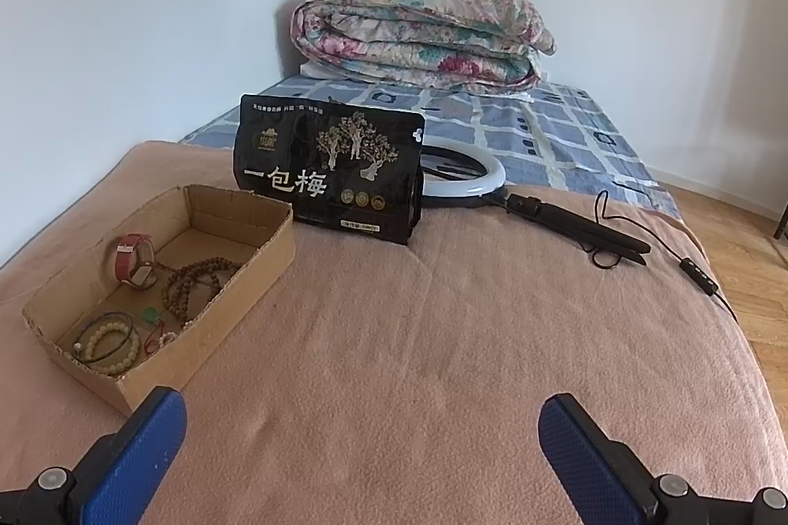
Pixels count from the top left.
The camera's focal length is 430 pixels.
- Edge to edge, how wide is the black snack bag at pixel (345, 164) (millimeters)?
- 147 millimeters
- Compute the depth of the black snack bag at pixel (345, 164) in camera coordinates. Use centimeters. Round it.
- 48 centimeters
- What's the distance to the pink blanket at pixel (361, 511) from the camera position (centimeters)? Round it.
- 25 centimeters
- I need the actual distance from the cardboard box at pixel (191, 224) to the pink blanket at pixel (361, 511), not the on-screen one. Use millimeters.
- 396 millimeters
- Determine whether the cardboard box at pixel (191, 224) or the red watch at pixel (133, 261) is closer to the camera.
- the red watch
